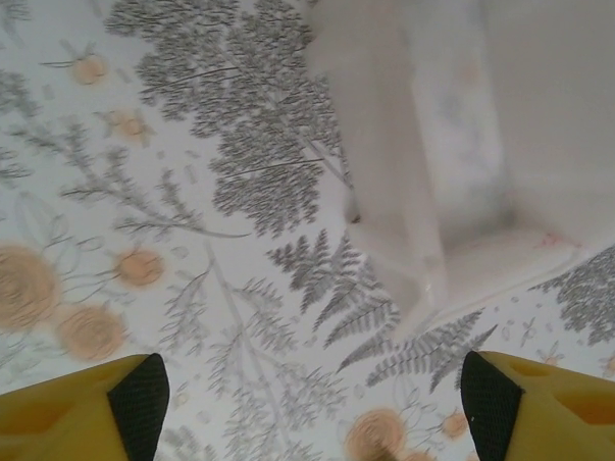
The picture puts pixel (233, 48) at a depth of 19.0 cm.
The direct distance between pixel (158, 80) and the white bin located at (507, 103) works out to 19.5 cm.
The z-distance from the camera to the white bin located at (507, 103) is 23.4 cm.
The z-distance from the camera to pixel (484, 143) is 23.6 cm.
